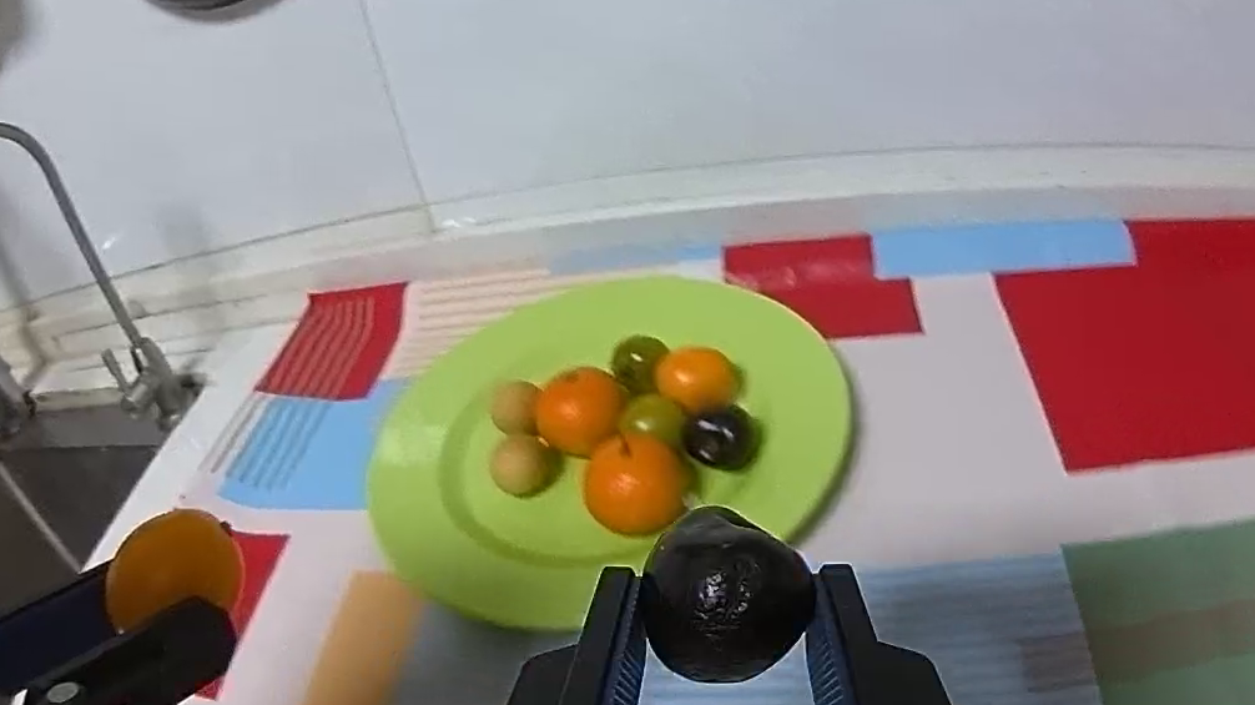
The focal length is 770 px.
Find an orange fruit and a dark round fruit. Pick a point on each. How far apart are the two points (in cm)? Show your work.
Orange fruit: pixel (634, 483), depth ≈ 28.2 cm
Dark round fruit: pixel (730, 602), depth ≈ 10.7 cm
Gap across the image ≈ 3.5 cm
Depth gap = 28.2 − 10.7 = 17.5 cm
Distance = √(gap across the image² + depth gap²) = √(3.5² + 17.5²) = 17.8 cm
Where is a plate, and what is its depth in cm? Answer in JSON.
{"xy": [515, 562], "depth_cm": 28.8}
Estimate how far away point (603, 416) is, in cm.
32.3
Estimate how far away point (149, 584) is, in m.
0.129
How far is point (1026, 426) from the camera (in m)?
0.321
